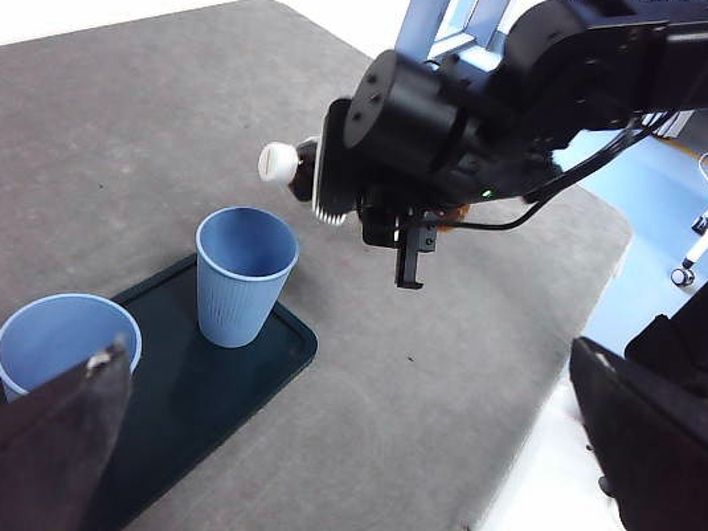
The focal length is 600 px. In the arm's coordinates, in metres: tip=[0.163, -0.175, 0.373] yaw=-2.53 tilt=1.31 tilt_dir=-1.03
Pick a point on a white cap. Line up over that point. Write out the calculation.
White cap: at (277, 163)
Where the gripper would land: below the image
Offset right in the image: about -0.022 m
Offset up in the image: about 0.300 m
Image right, in the arm's axes = (cos(yaw), sin(yaw)) = (cos(-2.53), sin(-2.53)) = (-0.819, -0.574)
Image up, in the arm's axes = (-sin(yaw), cos(yaw)) = (0.574, -0.819)
Move = offset right * image right + offset up * image up = -0.022 * (-0.819, -0.574) + 0.300 * (0.574, -0.819) = (0.190, -0.233) m
New position = tip + move = (0.163, -0.175) + (0.190, -0.233) = (0.353, -0.408) m
Length of the move = sqrt(0.190^2 + (-0.233)^2) = 0.301 m
Lined up before moving (within 0.02 m)? 0.301 >= 0.02, so no
